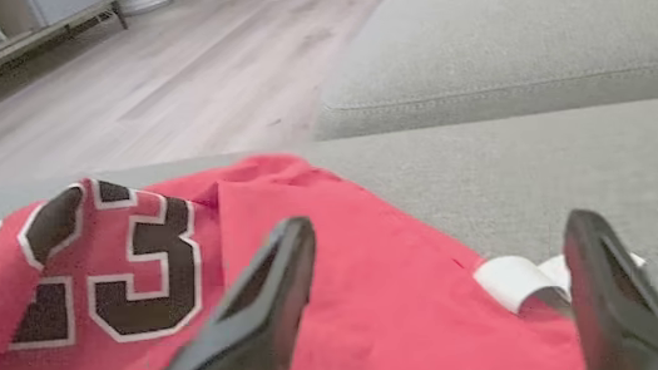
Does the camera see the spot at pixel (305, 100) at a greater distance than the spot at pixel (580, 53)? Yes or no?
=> Yes.
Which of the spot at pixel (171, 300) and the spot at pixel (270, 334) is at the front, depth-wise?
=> The spot at pixel (270, 334).
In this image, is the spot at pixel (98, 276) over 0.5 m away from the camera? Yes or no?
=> No.
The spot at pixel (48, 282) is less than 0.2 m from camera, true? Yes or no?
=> No.
